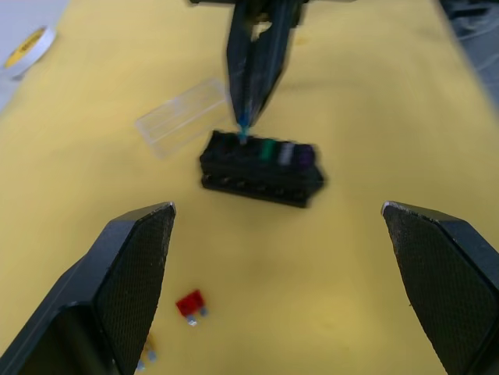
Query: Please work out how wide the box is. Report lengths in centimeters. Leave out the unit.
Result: 4.8
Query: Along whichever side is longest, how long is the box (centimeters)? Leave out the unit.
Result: 10.1
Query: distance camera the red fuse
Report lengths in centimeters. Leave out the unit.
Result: 21.4
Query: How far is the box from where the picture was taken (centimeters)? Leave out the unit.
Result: 22.5
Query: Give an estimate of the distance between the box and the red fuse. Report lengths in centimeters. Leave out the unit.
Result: 10.9
